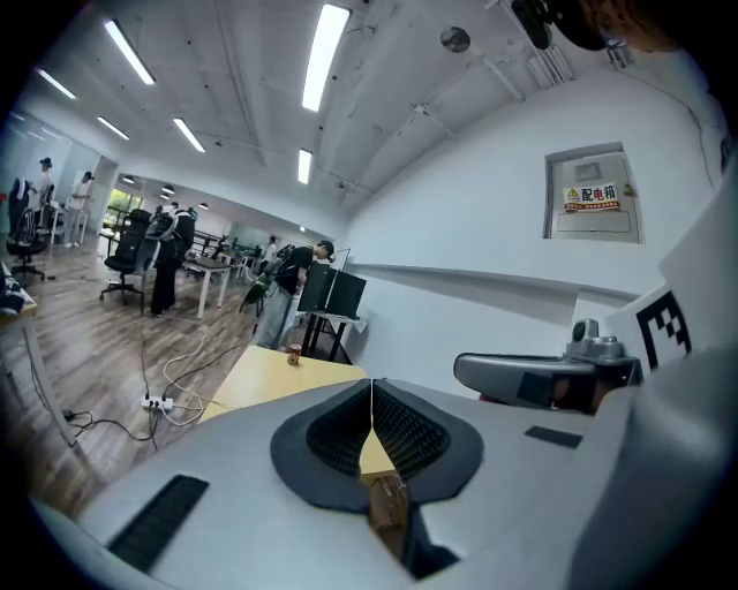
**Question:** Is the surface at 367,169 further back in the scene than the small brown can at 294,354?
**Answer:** Yes

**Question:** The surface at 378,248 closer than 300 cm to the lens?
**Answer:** Yes

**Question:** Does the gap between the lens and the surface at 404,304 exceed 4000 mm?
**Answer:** No

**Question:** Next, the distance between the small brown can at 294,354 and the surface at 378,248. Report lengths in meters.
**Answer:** 1.882

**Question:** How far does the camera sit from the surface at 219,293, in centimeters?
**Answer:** 300.5

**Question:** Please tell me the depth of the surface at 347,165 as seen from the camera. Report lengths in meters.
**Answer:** 2.924

